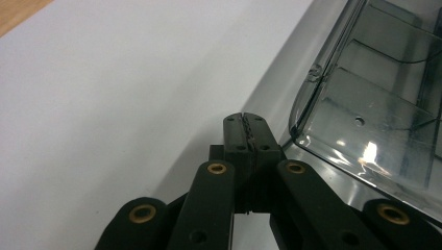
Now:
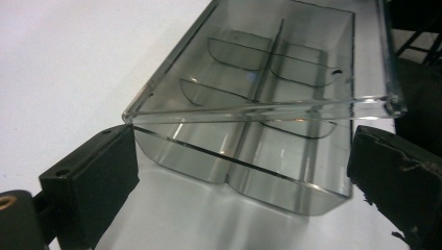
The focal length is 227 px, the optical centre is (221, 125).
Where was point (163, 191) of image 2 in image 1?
out of view
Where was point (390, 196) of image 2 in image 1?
on the gripper
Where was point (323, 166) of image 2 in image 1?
out of view
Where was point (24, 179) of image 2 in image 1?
out of view
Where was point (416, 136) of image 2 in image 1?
out of view
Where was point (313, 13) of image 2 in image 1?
out of view
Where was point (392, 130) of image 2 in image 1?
out of view
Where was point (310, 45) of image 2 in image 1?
out of view
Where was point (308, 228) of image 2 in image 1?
out of view
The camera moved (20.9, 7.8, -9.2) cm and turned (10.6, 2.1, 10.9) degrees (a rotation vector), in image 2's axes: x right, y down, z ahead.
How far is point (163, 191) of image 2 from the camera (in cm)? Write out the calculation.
Match in image 1: out of view, so can't triangulate
Depth by eye ~ 15.2 cm
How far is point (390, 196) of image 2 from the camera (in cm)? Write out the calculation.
Match in image 1: it moves with the camera, so can't triangulate
Depth by eye ~ 7.2 cm
